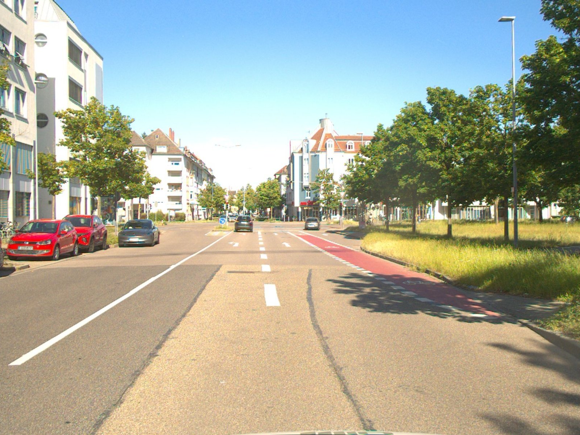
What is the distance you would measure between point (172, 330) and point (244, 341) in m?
1.32

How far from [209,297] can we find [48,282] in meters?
5.19

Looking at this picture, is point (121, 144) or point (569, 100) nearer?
point (569, 100)

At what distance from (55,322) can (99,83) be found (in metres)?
62.3

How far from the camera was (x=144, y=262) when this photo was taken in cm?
2020

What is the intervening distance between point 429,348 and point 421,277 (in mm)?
8883

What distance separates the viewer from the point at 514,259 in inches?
518

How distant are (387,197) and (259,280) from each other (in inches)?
1574

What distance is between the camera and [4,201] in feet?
137

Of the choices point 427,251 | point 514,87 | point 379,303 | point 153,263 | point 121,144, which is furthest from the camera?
point 121,144

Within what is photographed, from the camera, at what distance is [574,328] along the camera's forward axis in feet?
23.9

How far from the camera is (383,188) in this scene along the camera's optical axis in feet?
148

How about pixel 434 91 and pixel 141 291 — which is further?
pixel 434 91

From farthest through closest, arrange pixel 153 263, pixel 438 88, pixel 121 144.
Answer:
pixel 438 88
pixel 121 144
pixel 153 263

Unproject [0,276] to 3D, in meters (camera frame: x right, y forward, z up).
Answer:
(-7.86, 16.28, -1.52)

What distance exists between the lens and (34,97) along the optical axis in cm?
4687

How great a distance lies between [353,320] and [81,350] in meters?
3.85

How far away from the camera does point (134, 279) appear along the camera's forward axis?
48.4 feet

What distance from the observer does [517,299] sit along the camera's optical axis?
1103cm

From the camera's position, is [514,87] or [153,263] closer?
[153,263]

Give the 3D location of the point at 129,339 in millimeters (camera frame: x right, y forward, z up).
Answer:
(-2011, 7478, -1467)

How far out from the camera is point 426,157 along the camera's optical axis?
34.8 metres

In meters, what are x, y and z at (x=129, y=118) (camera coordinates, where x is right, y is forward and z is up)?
(-9.81, 36.36, 5.81)
